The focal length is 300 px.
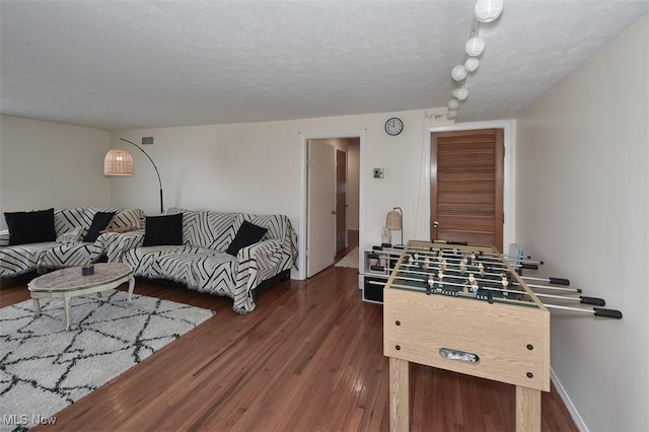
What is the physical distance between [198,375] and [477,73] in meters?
2.82

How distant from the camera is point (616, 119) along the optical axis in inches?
56.7

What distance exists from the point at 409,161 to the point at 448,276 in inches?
84.3

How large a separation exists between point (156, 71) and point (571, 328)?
11.7ft

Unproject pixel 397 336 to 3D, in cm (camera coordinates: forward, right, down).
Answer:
(153, 36, 60)

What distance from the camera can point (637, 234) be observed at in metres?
1.28

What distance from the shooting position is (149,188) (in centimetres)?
545

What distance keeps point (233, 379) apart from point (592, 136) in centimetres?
267

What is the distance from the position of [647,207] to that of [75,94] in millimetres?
4618

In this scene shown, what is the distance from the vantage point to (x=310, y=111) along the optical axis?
12.4 feet

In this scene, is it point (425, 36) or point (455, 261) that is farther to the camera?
point (455, 261)

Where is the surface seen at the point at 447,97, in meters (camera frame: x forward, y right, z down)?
(3.19, 1.29, -1.24)

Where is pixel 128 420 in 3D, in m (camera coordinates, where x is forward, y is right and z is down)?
(1.76, -1.13, 1.18)

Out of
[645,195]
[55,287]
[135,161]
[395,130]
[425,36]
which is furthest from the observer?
[135,161]

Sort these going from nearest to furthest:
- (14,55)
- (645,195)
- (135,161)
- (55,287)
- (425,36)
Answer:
(645,195)
(425,36)
(14,55)
(55,287)
(135,161)

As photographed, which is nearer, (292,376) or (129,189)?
(292,376)

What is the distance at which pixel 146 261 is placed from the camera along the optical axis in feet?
12.7

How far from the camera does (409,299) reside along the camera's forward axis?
151 centimetres

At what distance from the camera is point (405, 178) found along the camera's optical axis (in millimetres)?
3773

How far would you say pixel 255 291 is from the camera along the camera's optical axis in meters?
3.47

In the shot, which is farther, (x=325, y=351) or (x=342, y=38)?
(x=325, y=351)

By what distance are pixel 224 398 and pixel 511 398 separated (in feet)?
6.05

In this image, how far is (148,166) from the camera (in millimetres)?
5395
